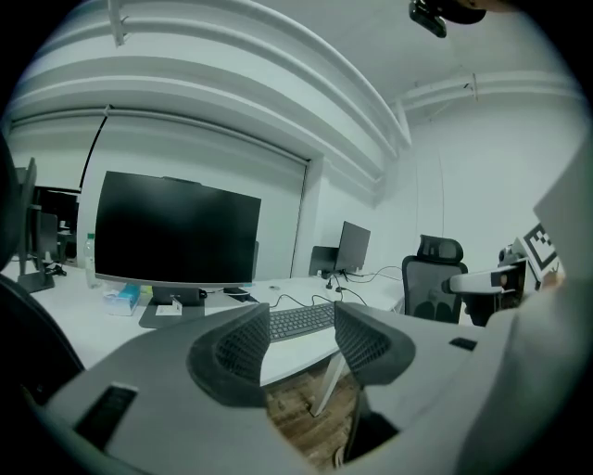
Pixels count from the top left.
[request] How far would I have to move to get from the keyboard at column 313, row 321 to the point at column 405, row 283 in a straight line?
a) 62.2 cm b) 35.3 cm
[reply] a) 62.2 cm
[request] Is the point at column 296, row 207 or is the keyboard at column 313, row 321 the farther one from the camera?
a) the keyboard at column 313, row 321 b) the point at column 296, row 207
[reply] b) the point at column 296, row 207
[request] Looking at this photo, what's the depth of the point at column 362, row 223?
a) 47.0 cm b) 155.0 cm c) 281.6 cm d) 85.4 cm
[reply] b) 155.0 cm
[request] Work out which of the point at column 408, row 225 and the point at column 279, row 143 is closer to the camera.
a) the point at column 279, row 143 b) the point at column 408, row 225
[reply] a) the point at column 279, row 143
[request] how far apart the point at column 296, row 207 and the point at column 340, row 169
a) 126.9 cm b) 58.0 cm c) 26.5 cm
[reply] b) 58.0 cm
